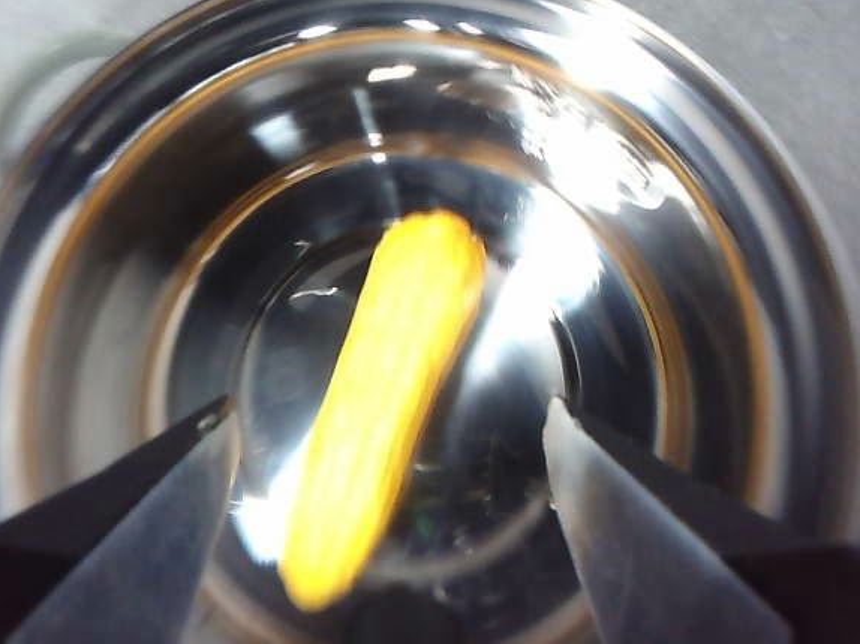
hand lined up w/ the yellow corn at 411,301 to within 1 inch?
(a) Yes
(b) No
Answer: (a) Yes
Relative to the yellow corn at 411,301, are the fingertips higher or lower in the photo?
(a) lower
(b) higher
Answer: (a) lower
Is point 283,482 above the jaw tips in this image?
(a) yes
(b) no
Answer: (b) no
